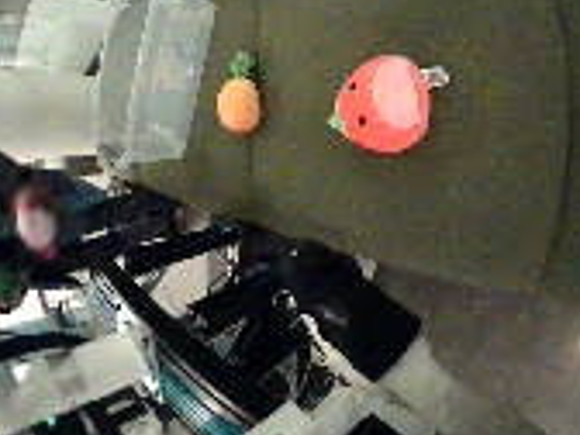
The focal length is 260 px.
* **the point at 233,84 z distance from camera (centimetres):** 43.3
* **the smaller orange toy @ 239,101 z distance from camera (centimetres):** 43.4
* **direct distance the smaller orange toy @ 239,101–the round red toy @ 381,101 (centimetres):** 27.0
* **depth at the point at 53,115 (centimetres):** 105.5
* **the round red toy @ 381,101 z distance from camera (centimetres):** 26.8
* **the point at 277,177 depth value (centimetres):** 50.9
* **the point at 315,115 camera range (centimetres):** 43.4
